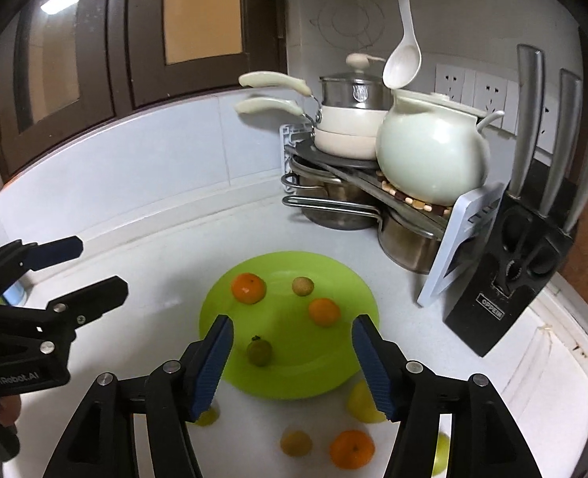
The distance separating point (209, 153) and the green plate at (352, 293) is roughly 15.1 in.
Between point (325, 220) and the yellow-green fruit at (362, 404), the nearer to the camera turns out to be the yellow-green fruit at (362, 404).
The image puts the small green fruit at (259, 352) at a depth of 9.2 in.
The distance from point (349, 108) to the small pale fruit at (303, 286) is 11.3 in.
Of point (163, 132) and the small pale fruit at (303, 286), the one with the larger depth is point (163, 132).
